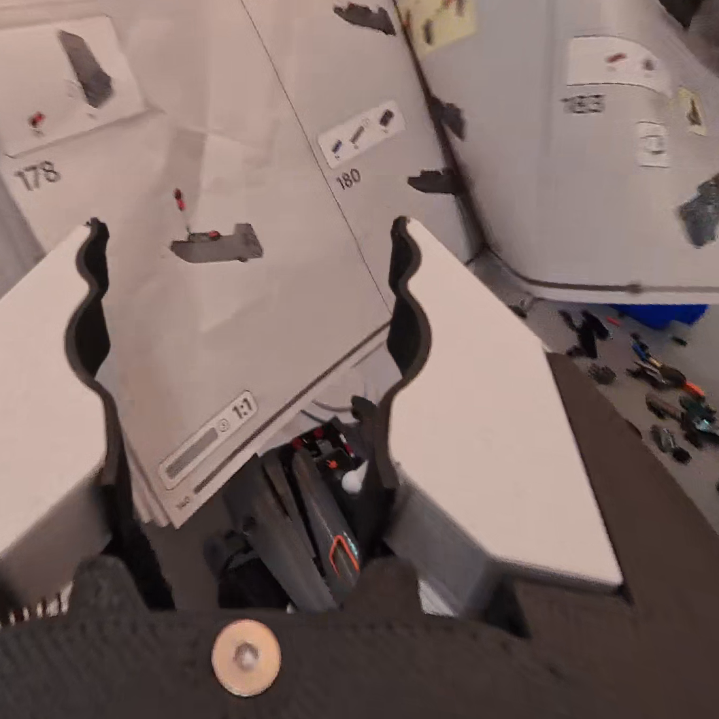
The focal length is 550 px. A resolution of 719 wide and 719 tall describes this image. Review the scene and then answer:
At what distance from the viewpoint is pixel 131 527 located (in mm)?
303

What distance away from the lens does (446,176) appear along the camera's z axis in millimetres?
289

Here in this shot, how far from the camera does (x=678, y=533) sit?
76 millimetres

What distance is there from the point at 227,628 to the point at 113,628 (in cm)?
1.1

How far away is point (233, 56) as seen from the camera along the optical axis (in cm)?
19.6

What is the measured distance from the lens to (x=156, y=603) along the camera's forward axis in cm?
31.2

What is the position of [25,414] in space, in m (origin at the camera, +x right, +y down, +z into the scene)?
(-0.048, 0.008, 0.072)

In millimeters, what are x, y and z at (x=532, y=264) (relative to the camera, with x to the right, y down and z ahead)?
(76, -48, 275)

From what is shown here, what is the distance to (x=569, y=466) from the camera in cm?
8.1

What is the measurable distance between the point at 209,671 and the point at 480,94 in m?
0.27

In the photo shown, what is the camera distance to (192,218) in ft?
0.61

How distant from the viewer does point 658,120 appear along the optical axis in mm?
241

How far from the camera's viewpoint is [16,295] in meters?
0.09

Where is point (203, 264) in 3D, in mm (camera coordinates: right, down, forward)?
(-59, -36, 190)
